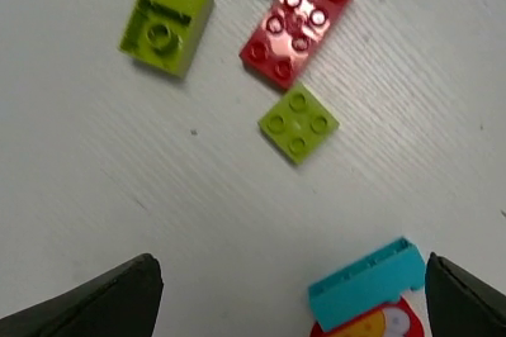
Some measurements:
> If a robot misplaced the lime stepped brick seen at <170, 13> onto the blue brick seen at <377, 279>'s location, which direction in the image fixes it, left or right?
left
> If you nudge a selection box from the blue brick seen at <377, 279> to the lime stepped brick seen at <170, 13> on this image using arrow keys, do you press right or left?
left
